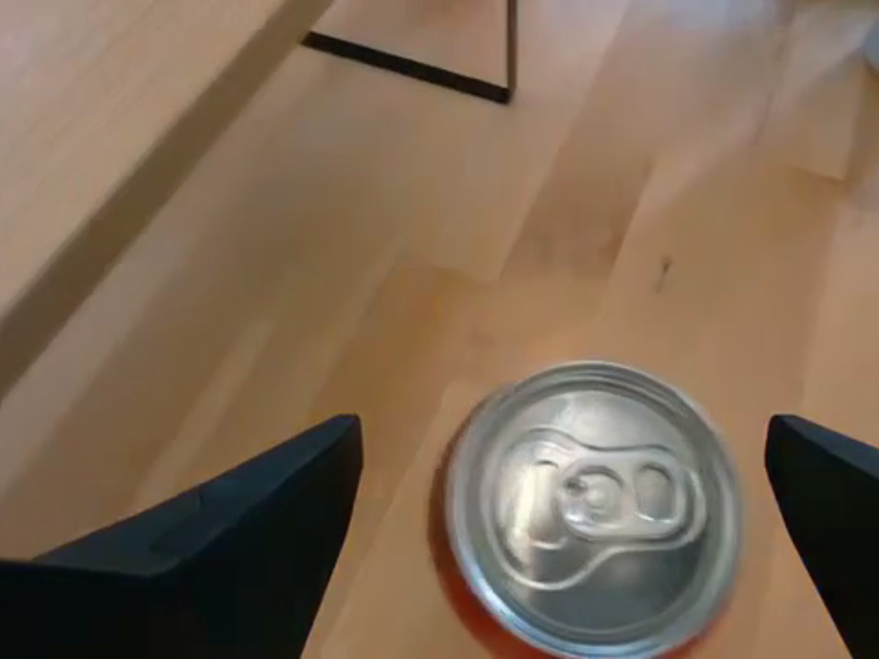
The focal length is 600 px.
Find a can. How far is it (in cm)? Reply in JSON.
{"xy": [592, 504], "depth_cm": 22.9}
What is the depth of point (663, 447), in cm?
23.8
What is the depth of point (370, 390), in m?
0.250
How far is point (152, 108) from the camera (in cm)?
12.3
